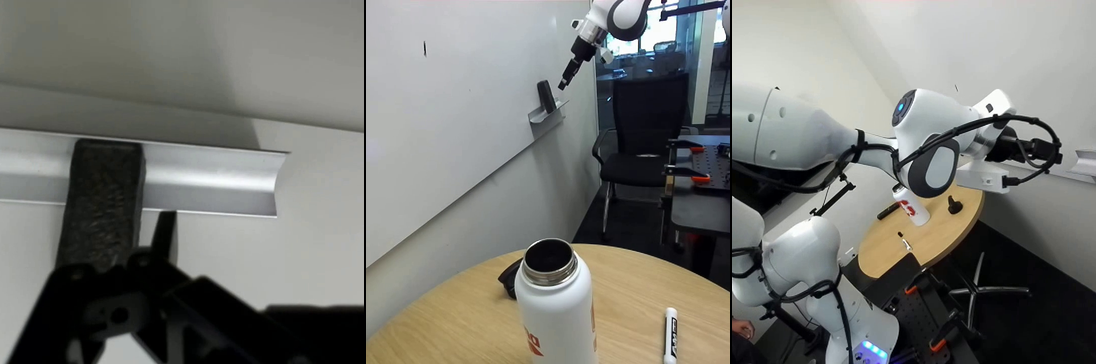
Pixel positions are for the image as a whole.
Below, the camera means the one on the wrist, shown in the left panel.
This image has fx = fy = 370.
Range to the point at column 339, row 163?
About 0.361 m.
Estimate the distance from the camera to the silver tray @ column 219, row 176.
About 0.322 m.
Compute the norm of the vector from the black eraser @ column 102, row 202 to the silver tray @ column 219, row 176.
About 0.108 m.
